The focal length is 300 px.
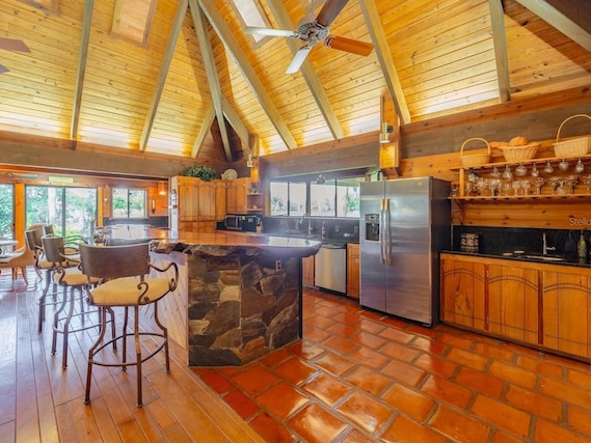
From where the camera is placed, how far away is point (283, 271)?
279cm

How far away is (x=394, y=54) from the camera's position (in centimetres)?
387

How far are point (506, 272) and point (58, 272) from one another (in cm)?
454

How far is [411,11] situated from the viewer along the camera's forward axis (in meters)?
3.42

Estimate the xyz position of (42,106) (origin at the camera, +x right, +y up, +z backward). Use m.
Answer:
(-4.29, 1.95, -4.84)

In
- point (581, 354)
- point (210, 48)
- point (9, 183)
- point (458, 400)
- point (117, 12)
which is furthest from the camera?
point (9, 183)

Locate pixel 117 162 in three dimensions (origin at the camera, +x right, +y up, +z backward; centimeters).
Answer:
(-369, 122, -601)

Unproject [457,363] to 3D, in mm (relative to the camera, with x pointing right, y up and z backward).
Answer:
(1418, -1252, -2686)

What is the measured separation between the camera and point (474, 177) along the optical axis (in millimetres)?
3671

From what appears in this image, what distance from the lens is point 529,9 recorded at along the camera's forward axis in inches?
117

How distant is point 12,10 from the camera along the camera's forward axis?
3811 mm

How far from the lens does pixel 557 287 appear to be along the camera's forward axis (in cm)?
287

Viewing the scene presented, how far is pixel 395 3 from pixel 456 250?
9.72ft

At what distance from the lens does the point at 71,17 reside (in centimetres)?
413

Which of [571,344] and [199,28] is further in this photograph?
[199,28]

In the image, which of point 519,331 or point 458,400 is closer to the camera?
point 458,400

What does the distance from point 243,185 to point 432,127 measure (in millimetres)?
4095

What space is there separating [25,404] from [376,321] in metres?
3.30

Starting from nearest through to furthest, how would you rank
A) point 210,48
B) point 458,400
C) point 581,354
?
point 458,400
point 581,354
point 210,48

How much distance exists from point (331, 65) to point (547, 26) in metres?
2.38

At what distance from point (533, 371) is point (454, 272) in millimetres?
1154

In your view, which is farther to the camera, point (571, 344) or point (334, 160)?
point (334, 160)

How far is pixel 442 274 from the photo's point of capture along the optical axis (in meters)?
3.59
